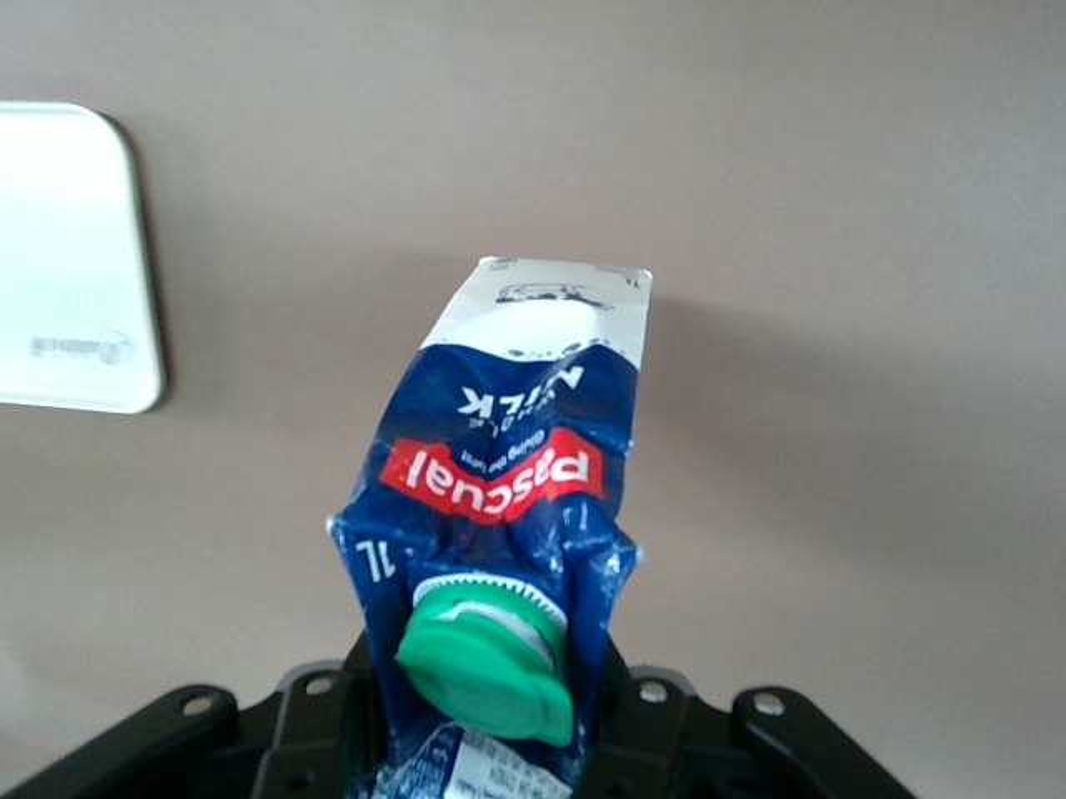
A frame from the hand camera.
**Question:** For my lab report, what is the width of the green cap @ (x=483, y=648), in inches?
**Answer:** 1.2 in

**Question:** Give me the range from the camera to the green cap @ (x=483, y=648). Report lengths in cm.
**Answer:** 11.5 cm

